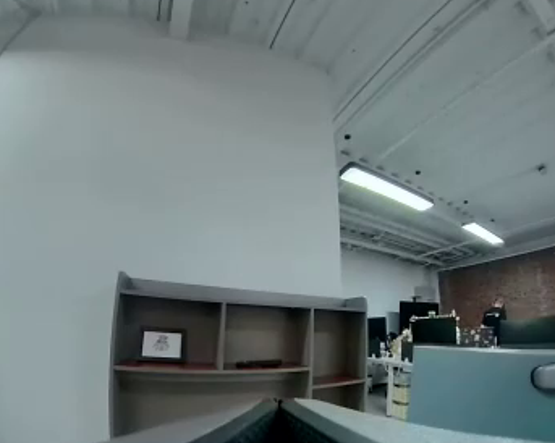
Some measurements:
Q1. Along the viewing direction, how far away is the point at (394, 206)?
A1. Somewhere near 329 centimeters.

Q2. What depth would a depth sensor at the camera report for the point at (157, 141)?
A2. It's about 95 centimeters away.

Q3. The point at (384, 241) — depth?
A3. Maybe 435 centimeters.

